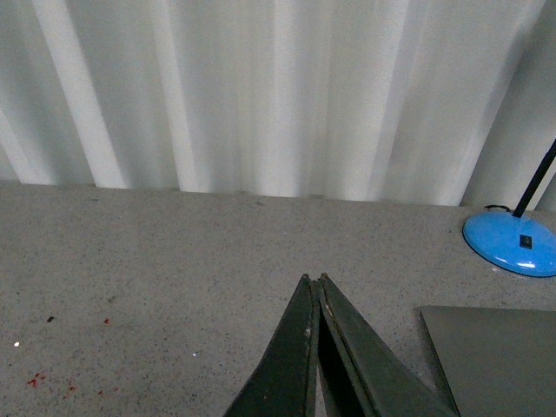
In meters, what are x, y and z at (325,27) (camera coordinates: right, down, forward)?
(0.062, -0.246, 0.455)

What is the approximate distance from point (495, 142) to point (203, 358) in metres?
0.54

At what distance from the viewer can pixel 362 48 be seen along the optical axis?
464mm

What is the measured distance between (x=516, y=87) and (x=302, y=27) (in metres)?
0.32

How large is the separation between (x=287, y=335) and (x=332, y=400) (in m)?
0.02

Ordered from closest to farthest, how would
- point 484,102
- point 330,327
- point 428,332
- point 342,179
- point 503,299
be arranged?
point 330,327
point 428,332
point 503,299
point 484,102
point 342,179

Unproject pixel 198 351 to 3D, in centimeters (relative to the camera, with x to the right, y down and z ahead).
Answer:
(-8.1, 14.1, 35.3)

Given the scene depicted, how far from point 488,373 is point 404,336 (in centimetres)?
8.3

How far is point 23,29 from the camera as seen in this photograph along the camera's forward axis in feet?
1.62

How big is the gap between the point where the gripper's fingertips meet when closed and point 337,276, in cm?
35.9

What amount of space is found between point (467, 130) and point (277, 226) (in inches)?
12.70

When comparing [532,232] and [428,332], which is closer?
[428,332]

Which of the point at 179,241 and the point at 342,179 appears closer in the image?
the point at 179,241

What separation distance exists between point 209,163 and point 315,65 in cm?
23.0

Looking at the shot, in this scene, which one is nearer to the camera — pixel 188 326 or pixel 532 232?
pixel 188 326

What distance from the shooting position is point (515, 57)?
1.495 feet

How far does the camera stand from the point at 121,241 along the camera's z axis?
49.2 centimetres

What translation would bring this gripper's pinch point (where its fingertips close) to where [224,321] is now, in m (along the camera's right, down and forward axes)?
(-0.068, 0.098, 0.283)

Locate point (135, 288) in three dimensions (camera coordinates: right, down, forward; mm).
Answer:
(-174, 91, 420)

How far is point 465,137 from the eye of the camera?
20.81 inches

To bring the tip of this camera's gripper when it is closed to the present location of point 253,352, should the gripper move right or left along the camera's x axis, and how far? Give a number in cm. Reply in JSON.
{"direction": "left", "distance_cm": 3.4}

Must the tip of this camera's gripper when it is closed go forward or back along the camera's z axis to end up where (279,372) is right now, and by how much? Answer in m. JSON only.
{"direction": "back", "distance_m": 0.038}

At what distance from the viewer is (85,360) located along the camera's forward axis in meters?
0.34

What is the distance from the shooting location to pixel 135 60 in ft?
1.66

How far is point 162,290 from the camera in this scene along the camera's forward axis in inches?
16.52

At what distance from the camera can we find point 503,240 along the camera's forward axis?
48.9cm

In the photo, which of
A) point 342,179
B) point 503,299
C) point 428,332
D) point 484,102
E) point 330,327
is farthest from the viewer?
point 342,179
